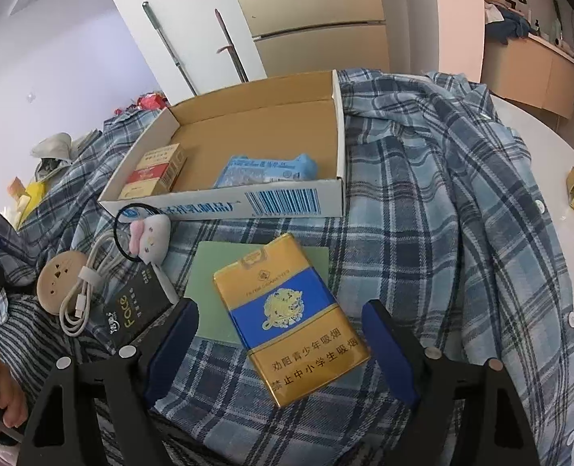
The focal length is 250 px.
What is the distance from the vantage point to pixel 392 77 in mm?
217

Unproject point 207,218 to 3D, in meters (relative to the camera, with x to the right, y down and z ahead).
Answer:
(-0.067, -0.012, 0.199)

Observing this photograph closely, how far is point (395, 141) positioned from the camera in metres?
0.196

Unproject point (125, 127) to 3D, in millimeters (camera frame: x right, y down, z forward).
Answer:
(-305, -203, 367)

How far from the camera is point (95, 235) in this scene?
223mm

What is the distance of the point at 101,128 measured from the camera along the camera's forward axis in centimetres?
203.2

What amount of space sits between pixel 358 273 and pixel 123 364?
13.3 cm

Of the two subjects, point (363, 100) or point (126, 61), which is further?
point (126, 61)

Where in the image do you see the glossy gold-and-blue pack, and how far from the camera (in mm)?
[291,321], 117 mm

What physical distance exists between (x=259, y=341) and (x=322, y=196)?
0.096 m

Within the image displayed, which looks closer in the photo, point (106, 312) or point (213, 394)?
point (213, 394)

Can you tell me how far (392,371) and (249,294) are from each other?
8.3 centimetres

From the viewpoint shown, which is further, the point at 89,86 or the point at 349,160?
the point at 89,86

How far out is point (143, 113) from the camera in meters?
0.379

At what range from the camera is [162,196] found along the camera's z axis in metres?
0.177

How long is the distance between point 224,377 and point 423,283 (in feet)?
0.437

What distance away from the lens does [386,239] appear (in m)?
0.156

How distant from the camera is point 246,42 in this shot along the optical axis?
114.2 centimetres
